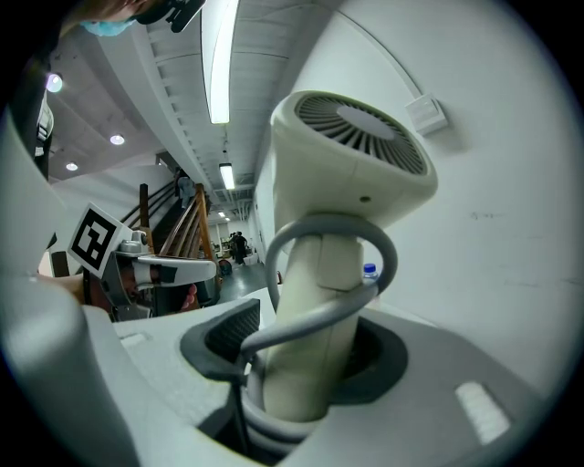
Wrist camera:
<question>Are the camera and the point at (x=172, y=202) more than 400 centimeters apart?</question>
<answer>no</answer>
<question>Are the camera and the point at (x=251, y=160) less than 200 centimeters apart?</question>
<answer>no</answer>
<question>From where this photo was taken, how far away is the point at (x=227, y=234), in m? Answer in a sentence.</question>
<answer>Along the camera's viewing axis, the point at (x=227, y=234) is 3.843 meters out.</answer>
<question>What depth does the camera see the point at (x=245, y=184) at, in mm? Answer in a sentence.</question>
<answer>From the viewpoint of this photo, the point at (x=245, y=184) is 3533 millimeters away.</answer>
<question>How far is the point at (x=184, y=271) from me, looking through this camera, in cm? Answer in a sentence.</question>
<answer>The camera is separated from the point at (x=184, y=271) by 14.8 centimeters.</answer>
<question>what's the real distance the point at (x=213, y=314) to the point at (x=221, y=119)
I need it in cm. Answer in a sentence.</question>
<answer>The vector from the point at (x=213, y=314) to the point at (x=221, y=119) has a length of 167.3 centimeters.</answer>
